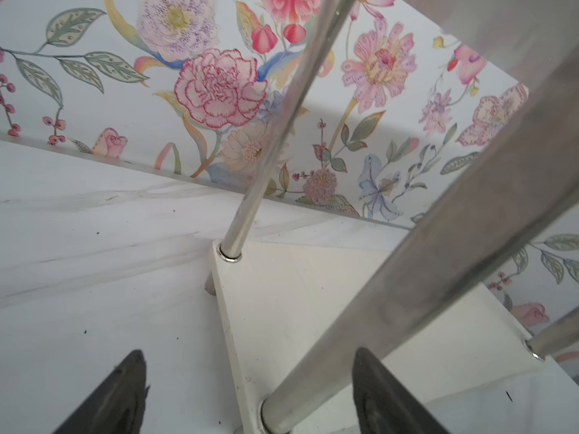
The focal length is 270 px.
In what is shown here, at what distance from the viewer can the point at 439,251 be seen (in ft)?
0.382

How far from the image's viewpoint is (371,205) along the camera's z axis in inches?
30.55

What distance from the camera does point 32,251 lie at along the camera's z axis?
0.267 m

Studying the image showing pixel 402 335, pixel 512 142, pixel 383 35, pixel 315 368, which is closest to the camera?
pixel 512 142

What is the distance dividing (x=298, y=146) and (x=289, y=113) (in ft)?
1.219

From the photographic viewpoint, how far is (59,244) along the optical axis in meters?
0.289

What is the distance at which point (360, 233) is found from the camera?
0.649 meters

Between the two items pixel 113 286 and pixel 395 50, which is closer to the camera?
pixel 113 286

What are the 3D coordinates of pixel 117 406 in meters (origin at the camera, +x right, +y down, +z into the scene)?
(-0.047, 0.048, 0.070)

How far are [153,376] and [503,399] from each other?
0.506 m

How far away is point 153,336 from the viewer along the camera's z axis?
27.3 cm

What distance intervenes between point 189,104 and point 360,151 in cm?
39.0

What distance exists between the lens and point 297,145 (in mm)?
588

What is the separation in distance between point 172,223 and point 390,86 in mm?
488

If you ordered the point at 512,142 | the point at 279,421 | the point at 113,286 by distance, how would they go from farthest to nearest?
1. the point at 113,286
2. the point at 279,421
3. the point at 512,142

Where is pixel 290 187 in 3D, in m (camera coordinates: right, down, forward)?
(-0.003, -0.065, 0.643)

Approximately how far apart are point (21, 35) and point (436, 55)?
69.6 centimetres

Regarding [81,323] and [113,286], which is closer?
[81,323]

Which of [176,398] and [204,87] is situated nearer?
[176,398]

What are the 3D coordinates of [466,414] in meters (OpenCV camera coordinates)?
(0.231, 0.245, 0.412)

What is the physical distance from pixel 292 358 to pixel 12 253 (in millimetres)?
308

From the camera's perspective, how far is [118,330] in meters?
0.260

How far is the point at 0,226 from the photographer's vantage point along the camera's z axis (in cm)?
26.8
